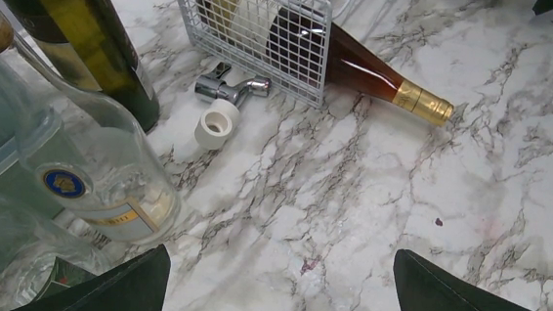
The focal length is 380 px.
Input: If you measured the white cap at (220, 119) with a tape, what would you get along its longest side?
(1) 2.3 inches
(2) 4.1 inches
(3) 7.3 inches
Output: 1
Input: I'm wondering whether the white cap at (220, 119) is less wide than 2.7 inches.
(1) No
(2) Yes
Output: 2
Input: From where this photo was taken, how far away is the wine bottle at (63, 7)?
(1) 11.8 inches
(2) 20.2 inches
Output: 1
Input: Roughly how far is the wine bottle at (63, 7) from the white cap at (220, 119) in the actual scene?
(1) 29.2 inches
(2) 13.7 inches
(3) 62.5 inches
(4) 6.4 inches
Output: 4
